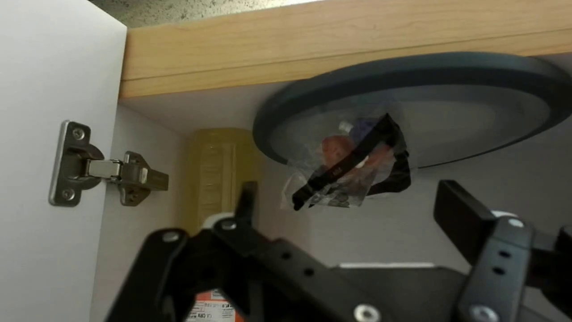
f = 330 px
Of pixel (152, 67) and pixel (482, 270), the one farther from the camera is pixel (152, 67).
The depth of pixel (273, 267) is 3.4 inches.
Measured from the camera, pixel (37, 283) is 8.6 inches away.
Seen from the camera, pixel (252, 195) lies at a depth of 5.4 inches.
